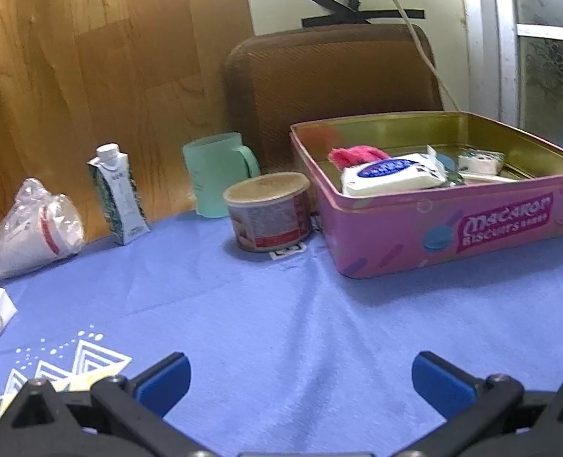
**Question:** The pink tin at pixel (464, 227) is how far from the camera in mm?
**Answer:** 261

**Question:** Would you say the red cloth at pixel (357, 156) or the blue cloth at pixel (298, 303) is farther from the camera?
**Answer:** red cloth

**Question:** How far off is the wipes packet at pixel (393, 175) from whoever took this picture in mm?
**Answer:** 327

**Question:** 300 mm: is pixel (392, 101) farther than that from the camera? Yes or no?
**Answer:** Yes

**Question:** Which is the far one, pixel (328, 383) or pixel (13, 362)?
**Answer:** pixel (13, 362)

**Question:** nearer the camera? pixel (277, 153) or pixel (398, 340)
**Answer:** pixel (398, 340)

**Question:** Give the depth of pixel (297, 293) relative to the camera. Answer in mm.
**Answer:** 272

